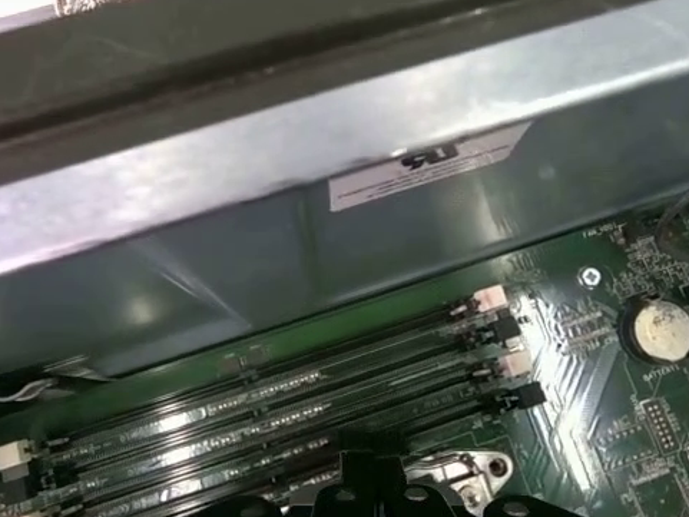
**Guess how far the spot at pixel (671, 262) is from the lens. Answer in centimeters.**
19.9 centimeters

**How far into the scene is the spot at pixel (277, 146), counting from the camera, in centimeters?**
4.3 centimeters

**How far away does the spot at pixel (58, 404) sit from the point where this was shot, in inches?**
7.2 inches

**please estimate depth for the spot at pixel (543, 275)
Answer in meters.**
0.196 meters

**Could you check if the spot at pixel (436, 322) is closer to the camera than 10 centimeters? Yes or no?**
no

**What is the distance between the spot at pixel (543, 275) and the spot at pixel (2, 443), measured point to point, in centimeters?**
18.7 centimeters

